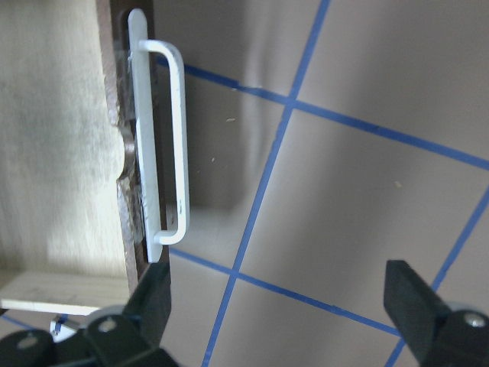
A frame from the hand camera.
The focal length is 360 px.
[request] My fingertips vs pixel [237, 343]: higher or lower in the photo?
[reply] Higher.
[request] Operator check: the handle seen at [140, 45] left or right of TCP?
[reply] Left.
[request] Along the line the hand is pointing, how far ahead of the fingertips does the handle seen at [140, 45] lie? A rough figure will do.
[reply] Approx. 5 in.
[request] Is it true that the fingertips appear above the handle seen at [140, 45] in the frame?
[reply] No.
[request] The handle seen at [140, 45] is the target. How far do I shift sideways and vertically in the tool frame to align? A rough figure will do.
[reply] 4 in left, 5 in up.
